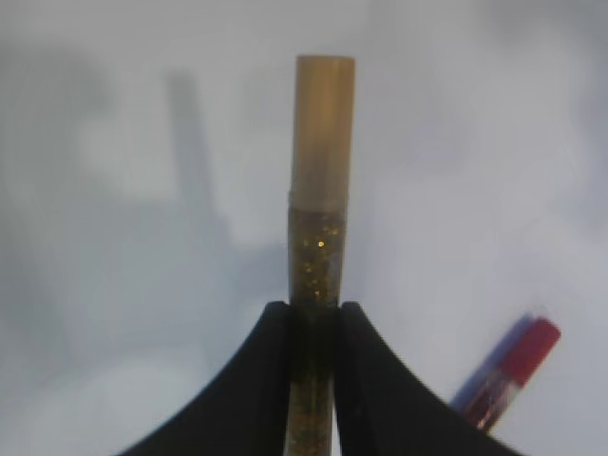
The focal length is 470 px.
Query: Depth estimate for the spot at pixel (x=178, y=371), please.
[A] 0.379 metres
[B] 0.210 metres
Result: B
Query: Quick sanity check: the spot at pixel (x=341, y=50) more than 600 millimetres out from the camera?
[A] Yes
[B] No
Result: B
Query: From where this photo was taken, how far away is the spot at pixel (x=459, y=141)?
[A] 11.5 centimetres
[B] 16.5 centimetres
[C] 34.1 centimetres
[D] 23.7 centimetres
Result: D
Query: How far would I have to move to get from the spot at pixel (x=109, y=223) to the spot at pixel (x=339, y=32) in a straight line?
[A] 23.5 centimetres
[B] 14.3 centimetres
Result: B
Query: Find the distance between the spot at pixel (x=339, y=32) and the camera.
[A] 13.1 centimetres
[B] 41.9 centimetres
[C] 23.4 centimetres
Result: C
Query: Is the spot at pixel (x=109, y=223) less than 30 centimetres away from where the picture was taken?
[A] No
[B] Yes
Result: B
